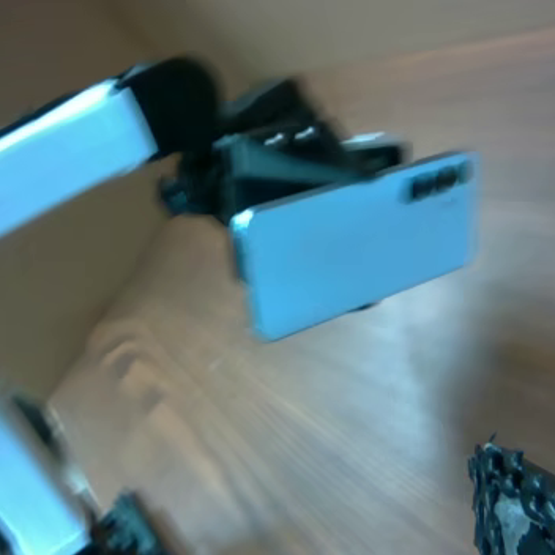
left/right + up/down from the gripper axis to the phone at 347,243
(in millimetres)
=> right: 59, down: 21
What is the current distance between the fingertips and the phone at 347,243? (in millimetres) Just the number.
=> 190
